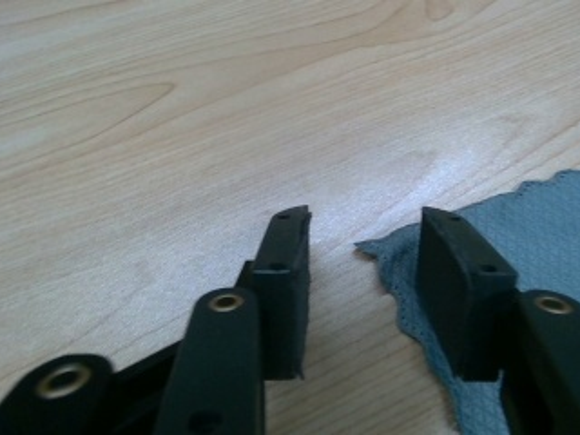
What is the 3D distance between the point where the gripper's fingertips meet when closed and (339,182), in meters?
0.022

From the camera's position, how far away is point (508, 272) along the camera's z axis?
66 mm

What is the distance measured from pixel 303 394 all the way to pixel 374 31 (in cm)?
12.8

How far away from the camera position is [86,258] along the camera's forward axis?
119mm

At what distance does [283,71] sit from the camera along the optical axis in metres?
0.142

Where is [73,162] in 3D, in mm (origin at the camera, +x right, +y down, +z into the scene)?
(-69, -18, 133)

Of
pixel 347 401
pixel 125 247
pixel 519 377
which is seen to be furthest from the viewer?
pixel 125 247

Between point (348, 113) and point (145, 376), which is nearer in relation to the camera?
point (145, 376)

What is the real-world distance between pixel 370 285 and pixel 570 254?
60mm

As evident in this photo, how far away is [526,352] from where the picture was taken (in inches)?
2.33

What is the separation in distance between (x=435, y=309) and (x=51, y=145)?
12.9cm

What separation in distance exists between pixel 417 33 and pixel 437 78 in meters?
0.023

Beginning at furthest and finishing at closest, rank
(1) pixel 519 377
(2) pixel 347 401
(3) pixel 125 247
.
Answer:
(3) pixel 125 247 → (2) pixel 347 401 → (1) pixel 519 377

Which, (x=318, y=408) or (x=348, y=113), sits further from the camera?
(x=348, y=113)

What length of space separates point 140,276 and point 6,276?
0.125 feet

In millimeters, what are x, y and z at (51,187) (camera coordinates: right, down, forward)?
(-74, -9, 129)

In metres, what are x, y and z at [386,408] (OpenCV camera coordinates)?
(0.024, 0.048, 0.096)

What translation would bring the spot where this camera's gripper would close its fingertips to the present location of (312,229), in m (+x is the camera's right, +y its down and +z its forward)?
(-0.013, -0.004, 0.005)

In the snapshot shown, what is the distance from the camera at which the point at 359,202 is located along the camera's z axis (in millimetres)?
119

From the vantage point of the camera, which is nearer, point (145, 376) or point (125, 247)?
point (145, 376)

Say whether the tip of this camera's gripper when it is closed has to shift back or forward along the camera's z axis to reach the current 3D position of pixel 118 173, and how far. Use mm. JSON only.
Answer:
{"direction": "forward", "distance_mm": 18}

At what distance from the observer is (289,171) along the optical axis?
12.5cm

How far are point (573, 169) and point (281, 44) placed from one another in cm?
11.0

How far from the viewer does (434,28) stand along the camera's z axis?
0.146 m

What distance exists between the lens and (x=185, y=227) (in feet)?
0.395

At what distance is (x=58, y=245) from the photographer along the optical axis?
0.121m

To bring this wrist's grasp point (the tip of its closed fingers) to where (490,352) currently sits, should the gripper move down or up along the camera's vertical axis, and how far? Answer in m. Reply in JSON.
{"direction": "down", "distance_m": 0.018}
